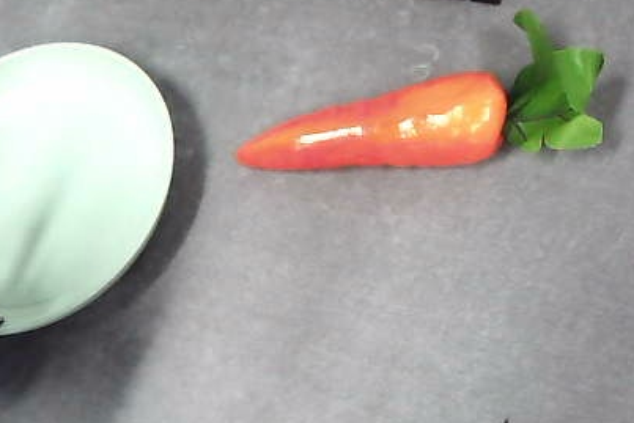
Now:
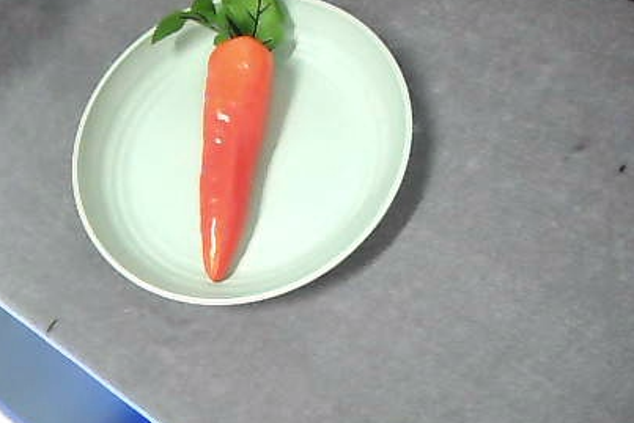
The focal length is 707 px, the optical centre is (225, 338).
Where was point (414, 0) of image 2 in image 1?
[170, 38]
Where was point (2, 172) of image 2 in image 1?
out of view
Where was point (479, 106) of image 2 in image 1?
[240, 116]
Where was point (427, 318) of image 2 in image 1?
[223, 324]
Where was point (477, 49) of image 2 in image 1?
[231, 67]
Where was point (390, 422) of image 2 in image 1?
out of view
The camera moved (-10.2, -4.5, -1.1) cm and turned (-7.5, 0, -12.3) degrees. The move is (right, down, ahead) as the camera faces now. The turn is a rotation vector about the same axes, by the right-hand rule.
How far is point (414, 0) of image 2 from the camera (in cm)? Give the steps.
In image 1: (170, 38)
Lens distortion: small
Without the rotation = (170, 38) rotated by (7.5, 0, 12.3) degrees = (246, -83)
Disparity in x = 246 - 414 = -168 px
Pixels from centre = 246 - 225 = 21 px
Depth = (focal length * move right - pixels from centre * move ahead) / disparity = (707 * (-10.2) - 21 * (-1.1)) / (-168) = (-7211.4 - (-23.1)) / (-168) = -7188.3 / (-168) = 42.8 cm
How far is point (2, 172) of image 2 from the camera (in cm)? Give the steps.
In image 1: out of view, so can't triangulate
Depth ~ 47.2 cm
